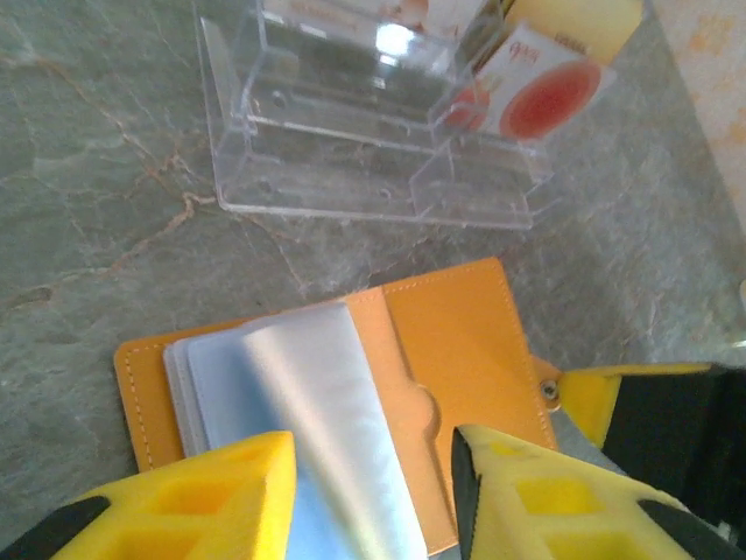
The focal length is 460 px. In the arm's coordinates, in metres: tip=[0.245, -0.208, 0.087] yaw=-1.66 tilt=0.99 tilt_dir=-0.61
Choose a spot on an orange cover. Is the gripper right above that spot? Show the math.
Orange cover: pixel (441, 335)
Where the gripper would land: (236, 453)
Gap right in the picture ≈ 0.074 m
Gap up in the picture ≈ 0.046 m
Picture right, in the arm's axes = (cos(yaw), sin(yaw)) = (cos(-1.66), sin(-1.66)) = (-0.089, -0.996)
Picture up, in the arm's axes = (-sin(yaw), cos(yaw)) = (0.996, -0.089)
Move = gap right × picture right + gap up × picture up = 0.074 × (-0.089, -0.996) + 0.046 × (0.996, -0.089) = (0.039, -0.078) m
Target = tip + move = (0.245, -0.208) + (0.039, -0.078) = (0.284, -0.286) m
Length of the move = √(0.039² + (-0.078)²) = 0.087 m
Lined up (within 0.02 m)? 0.087 ≥ 0.02, so no
